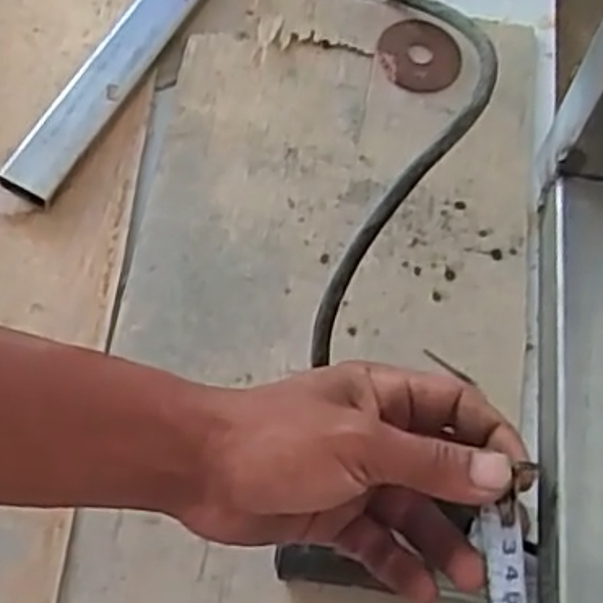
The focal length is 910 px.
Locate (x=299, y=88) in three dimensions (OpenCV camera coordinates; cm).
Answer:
(-0.1, -13.7, 57.7)

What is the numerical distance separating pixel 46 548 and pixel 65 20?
33.8 cm

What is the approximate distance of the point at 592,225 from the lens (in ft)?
1.37

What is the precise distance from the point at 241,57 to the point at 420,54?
0.12m

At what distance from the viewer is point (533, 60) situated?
0.61 m

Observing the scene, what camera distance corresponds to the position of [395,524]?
0.41m

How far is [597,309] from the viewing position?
15.80 inches

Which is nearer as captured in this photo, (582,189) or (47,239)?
(582,189)

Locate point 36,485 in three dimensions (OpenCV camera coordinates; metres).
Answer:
(-0.102, 0.070, 0.355)

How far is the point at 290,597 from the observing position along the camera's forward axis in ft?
1.50

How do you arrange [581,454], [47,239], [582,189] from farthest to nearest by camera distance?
[47,239], [582,189], [581,454]

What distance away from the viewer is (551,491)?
14.81 inches

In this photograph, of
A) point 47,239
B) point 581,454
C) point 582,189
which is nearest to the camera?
point 581,454

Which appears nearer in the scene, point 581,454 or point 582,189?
point 581,454

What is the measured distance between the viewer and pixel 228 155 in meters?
0.56

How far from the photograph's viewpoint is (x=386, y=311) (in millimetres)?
524

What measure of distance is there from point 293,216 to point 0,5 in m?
0.25

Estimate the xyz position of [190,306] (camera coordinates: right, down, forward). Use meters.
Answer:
(-0.063, 0.002, 0.518)

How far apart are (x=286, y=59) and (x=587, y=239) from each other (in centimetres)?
25.3

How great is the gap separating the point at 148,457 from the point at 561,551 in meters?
0.17

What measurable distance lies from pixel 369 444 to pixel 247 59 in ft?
1.03

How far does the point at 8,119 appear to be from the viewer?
1.841 feet
